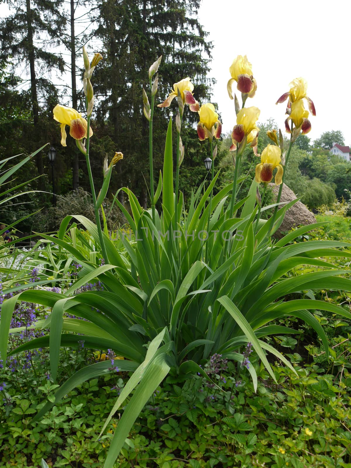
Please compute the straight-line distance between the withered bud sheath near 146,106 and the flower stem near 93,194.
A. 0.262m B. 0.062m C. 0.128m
A.
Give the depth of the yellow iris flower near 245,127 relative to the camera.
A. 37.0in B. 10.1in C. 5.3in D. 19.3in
A.
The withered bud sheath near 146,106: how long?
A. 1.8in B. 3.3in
B.
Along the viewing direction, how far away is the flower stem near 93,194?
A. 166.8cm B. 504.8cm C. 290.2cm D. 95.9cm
D.
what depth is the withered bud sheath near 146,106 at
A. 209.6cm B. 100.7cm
B.
